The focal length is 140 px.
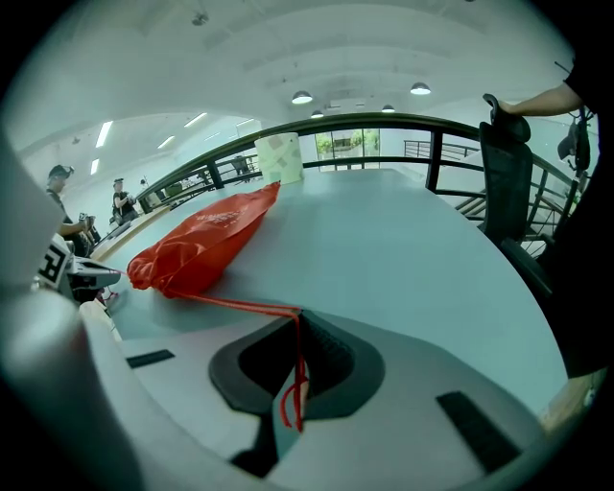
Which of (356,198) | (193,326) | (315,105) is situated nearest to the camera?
(193,326)

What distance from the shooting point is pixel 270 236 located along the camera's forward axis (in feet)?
0.742

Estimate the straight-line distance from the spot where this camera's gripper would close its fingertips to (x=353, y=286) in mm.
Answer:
59

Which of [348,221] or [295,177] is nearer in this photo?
[348,221]

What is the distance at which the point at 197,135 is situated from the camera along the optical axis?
3840 millimetres

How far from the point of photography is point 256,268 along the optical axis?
17.0cm

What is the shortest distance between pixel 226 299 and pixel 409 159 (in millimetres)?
953

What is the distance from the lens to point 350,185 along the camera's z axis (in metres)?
0.399

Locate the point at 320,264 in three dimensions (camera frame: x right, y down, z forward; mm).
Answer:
(18, 29, 161)

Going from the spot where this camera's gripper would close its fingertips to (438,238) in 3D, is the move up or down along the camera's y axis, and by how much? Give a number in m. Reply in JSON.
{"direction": "up", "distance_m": 0.053}

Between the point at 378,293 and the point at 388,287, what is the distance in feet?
0.042

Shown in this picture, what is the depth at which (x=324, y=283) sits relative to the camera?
138 millimetres

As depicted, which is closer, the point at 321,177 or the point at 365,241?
the point at 365,241

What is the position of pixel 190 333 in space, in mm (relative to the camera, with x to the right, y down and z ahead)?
(-127, 105, 116)

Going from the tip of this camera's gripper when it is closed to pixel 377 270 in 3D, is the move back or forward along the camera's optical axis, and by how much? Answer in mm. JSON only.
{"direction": "forward", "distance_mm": 32}

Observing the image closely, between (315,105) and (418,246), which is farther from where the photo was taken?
(315,105)

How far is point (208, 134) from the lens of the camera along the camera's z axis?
396.3 centimetres

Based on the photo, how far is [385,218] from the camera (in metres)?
0.222

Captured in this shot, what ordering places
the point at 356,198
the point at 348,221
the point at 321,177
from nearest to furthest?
the point at 348,221 → the point at 356,198 → the point at 321,177

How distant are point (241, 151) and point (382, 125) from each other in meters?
0.800

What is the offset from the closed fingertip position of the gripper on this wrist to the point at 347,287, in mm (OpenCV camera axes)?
(47, -7, 23)

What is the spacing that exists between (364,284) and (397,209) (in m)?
0.190

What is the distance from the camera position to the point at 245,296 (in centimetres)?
13.6

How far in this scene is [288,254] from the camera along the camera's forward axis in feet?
0.600

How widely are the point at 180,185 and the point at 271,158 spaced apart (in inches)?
104.30

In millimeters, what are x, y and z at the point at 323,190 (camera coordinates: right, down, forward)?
(52, -137, 392)

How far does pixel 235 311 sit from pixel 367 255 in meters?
0.158
